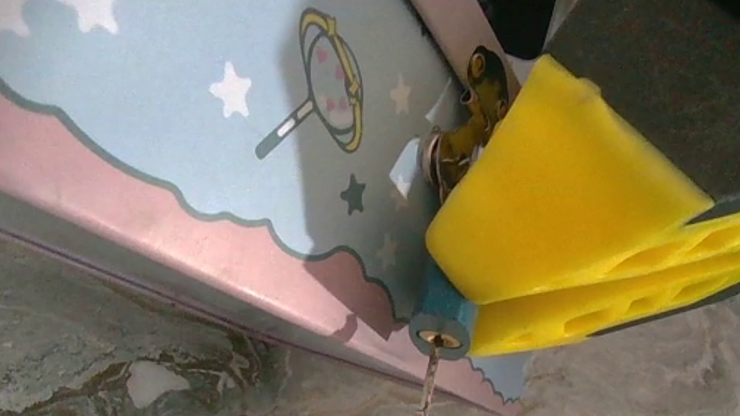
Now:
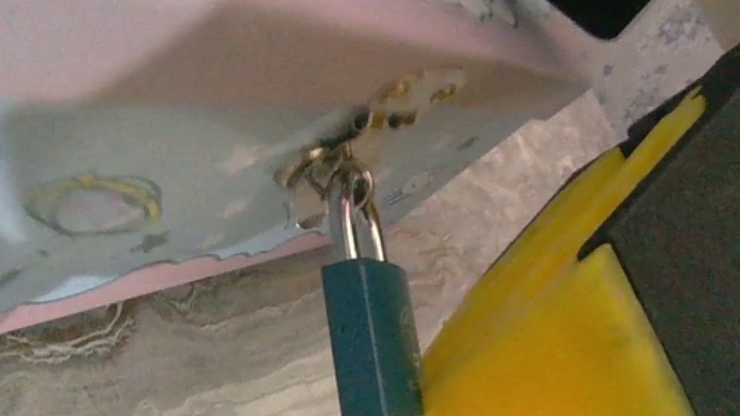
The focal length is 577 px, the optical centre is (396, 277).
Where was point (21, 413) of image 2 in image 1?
out of view
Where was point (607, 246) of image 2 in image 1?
moved
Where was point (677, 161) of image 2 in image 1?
moved
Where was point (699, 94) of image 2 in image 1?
moved
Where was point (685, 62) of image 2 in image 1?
hidden
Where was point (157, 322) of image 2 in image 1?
out of view
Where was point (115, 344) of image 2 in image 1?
out of view
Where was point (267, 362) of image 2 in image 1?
out of view
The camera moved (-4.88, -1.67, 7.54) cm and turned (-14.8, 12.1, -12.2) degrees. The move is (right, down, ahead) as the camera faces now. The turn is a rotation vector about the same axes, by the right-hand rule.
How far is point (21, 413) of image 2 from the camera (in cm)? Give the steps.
Match in image 1: out of view, so can't triangulate
Depth ≈ 10.2 cm
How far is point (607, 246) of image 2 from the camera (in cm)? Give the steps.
Match in image 1: it moved, so can't triangulate
Depth ≈ 6.8 cm
